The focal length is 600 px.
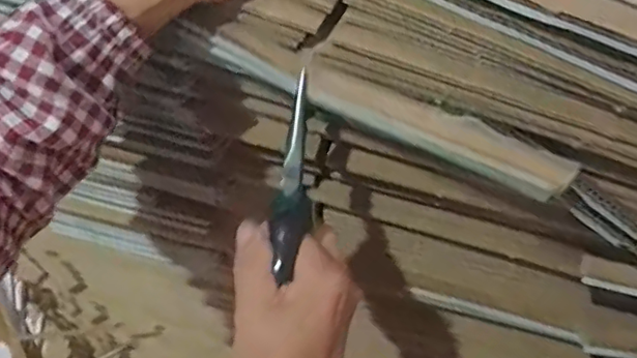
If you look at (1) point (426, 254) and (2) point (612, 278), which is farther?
(1) point (426, 254)

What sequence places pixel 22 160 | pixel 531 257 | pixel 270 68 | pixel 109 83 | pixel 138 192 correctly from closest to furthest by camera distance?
pixel 22 160 < pixel 109 83 < pixel 270 68 < pixel 531 257 < pixel 138 192

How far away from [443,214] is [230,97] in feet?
0.552

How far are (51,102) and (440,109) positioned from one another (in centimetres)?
19.5

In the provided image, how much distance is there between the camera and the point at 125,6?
283mm

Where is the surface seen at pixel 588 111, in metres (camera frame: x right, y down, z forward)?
(0.132, -0.033, 0.297)

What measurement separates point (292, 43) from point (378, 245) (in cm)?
19.4

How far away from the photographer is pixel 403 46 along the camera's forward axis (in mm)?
318

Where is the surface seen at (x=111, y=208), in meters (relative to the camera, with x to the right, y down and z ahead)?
(-0.166, 0.024, 0.470)

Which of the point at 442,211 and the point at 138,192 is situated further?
the point at 138,192

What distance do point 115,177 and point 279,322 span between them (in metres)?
0.216

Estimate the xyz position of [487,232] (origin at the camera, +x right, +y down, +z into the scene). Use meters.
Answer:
(0.118, 0.038, 0.423)

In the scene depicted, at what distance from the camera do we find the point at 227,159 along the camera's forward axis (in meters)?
0.416

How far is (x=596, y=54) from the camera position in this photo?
283mm

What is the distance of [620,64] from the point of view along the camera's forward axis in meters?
0.279

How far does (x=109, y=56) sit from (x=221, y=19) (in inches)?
2.86

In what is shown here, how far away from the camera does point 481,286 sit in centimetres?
46.6

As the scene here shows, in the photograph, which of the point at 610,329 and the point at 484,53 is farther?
the point at 610,329

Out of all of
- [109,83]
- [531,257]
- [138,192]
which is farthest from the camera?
[138,192]

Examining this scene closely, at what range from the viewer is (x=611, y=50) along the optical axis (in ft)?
0.915

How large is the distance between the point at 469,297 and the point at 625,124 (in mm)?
216

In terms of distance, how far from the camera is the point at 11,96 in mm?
262

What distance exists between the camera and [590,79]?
0.947 ft
